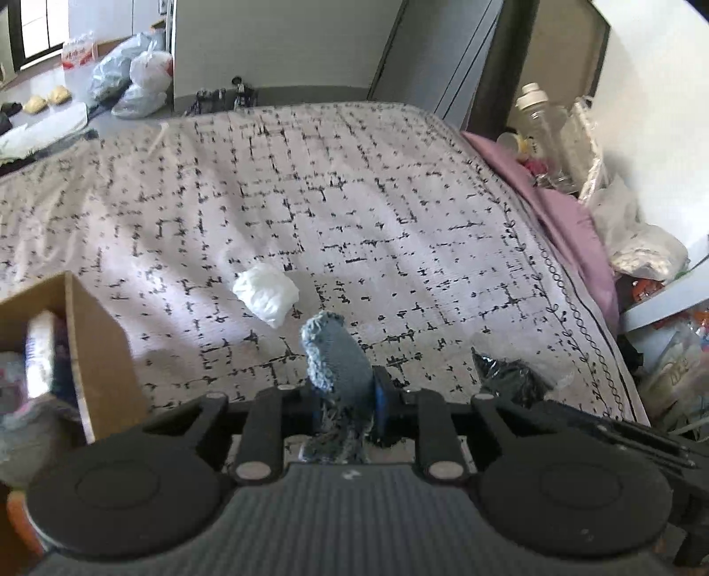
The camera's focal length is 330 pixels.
the spot at (252, 192) z-depth: 315mm
open cardboard box pixel: (84, 350)
pixel of the patterned bedspread: (355, 213)
